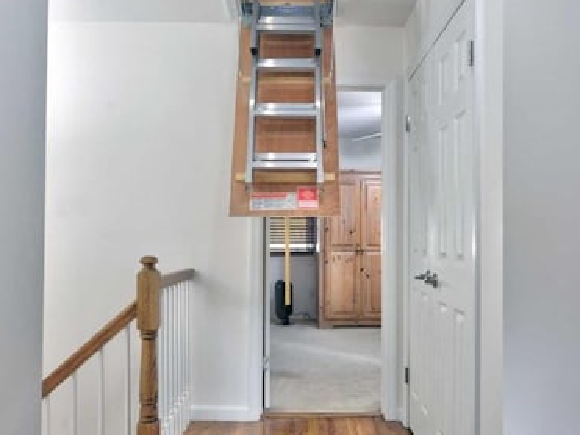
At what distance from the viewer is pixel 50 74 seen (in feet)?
9.95

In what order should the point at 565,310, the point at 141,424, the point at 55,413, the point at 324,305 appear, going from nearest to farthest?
1. the point at 565,310
2. the point at 141,424
3. the point at 55,413
4. the point at 324,305

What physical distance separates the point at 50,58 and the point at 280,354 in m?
3.21

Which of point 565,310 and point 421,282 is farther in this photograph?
point 421,282

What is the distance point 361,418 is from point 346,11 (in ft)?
7.91

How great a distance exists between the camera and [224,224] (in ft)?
9.67

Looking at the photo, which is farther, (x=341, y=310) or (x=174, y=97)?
(x=341, y=310)

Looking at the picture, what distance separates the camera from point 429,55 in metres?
2.40

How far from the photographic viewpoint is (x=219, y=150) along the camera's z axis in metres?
2.97

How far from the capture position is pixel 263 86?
9.05ft

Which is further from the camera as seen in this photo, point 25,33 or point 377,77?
point 377,77

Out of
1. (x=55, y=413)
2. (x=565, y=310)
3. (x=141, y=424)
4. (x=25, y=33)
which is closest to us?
(x=25, y=33)

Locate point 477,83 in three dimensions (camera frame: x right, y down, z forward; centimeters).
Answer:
(66, -46, 168)

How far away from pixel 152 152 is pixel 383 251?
1.53 m

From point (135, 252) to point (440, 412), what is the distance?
1928 millimetres

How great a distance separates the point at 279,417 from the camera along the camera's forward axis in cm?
295

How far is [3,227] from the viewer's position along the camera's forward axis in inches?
31.9

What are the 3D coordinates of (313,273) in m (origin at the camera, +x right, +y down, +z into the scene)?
(0.34, 0.79, 6.80)

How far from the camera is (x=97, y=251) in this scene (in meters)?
2.96

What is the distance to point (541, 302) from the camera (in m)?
1.45

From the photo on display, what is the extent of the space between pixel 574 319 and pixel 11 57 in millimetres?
1578

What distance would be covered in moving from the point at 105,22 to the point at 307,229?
4272mm

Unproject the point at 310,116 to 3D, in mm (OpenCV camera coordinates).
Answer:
(114, -535, 2618)
